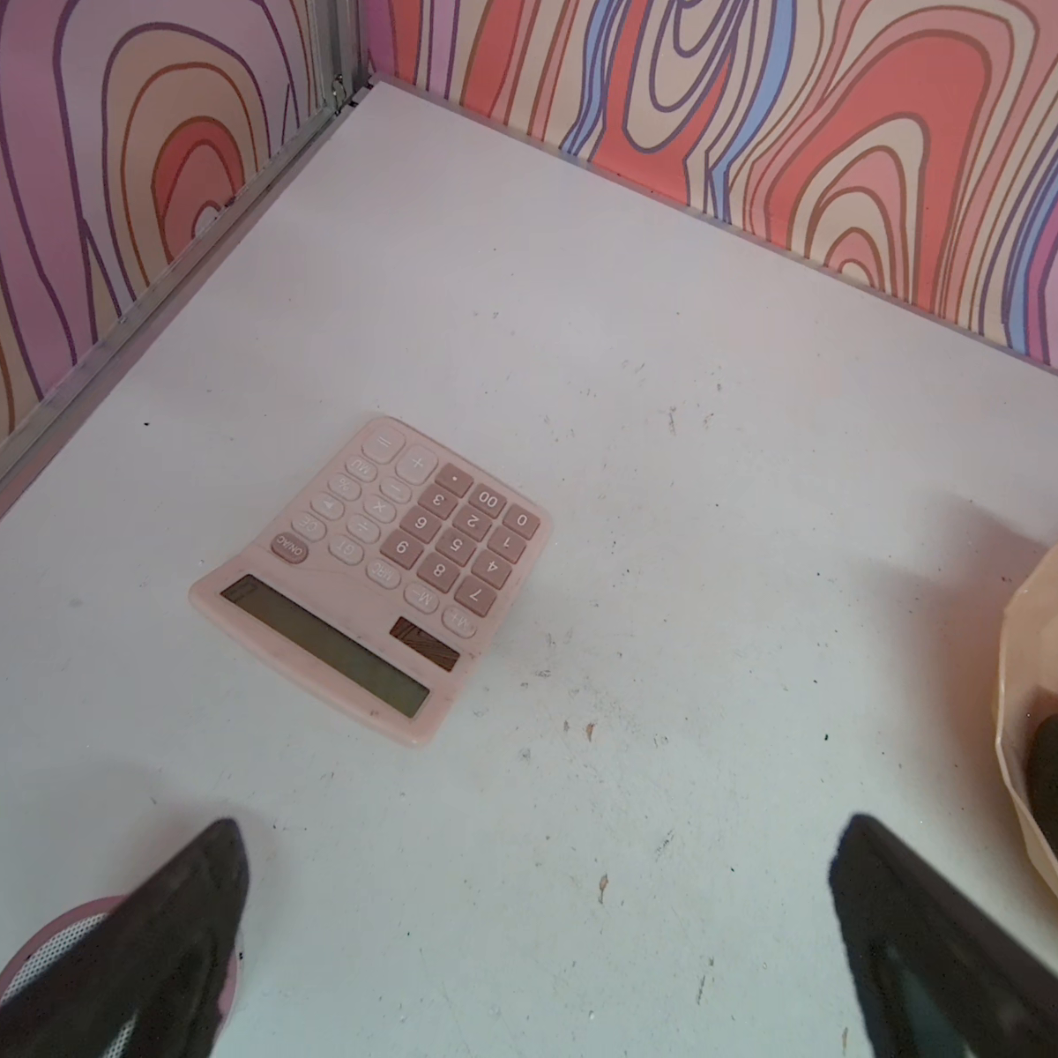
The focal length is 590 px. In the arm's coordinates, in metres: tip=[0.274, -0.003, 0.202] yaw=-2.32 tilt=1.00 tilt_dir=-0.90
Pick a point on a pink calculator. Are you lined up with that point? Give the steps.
Pink calculator: pixel (379, 576)
Going straight down, the gripper lands at: (431, 876)
Offset right in the image ≈ -0.036 m
Offset up in the image ≈ 0.118 m
Image right, in the arm's axes = (cos(yaw), sin(yaw)) = (cos(-2.32), sin(-2.32)) = (-0.681, -0.732)
Image up, in the arm's axes = (-sin(yaw), cos(yaw)) = (0.732, -0.681)
Move = offset right × image right + offset up × image up = -0.036 × (-0.681, -0.732) + 0.118 × (0.732, -0.681) = (0.111, -0.054) m
Goal = tip + move = (0.274, -0.003) + (0.111, -0.054) = (0.385, -0.057) m
Length of the move = √(0.111² + (-0.054)²) = 0.123 m
Lined up (within 0.02 m)? 0.123 ≥ 0.02, so no
